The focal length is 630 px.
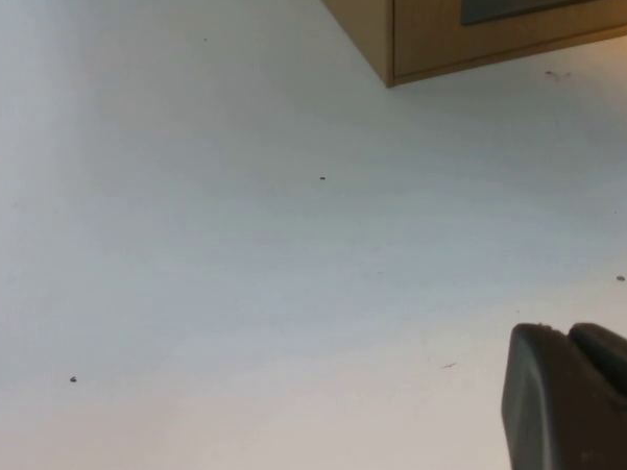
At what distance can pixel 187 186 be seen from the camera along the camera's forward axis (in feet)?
1.053

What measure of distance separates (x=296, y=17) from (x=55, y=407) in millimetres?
313

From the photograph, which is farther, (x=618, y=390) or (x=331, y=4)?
(x=331, y=4)

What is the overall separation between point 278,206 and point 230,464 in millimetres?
128

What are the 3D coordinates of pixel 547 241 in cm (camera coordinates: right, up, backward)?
(10.2, -0.3, -27.6)

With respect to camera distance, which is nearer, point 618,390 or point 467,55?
point 618,390

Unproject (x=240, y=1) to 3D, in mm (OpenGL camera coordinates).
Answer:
(-54, 172, -472)

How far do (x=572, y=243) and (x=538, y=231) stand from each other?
0.048 ft

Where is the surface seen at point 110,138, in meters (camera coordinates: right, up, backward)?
(-0.113, 0.054, -0.357)

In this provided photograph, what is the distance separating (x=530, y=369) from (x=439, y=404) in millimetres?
132

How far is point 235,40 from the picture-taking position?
43.0 centimetres

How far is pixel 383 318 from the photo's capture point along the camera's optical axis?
9.96 inches

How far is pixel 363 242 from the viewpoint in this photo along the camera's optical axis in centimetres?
28.3

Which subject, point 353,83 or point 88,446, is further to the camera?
point 353,83

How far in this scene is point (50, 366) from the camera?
249mm

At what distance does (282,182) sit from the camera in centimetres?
31.7

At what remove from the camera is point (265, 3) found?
46.6cm

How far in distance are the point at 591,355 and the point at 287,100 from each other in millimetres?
293

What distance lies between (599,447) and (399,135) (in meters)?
0.274

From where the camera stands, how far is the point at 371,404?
22.7 centimetres

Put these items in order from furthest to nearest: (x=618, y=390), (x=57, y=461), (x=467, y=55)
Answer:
1. (x=467, y=55)
2. (x=57, y=461)
3. (x=618, y=390)

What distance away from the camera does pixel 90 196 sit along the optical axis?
1.053 ft

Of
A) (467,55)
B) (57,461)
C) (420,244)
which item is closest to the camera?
(57,461)
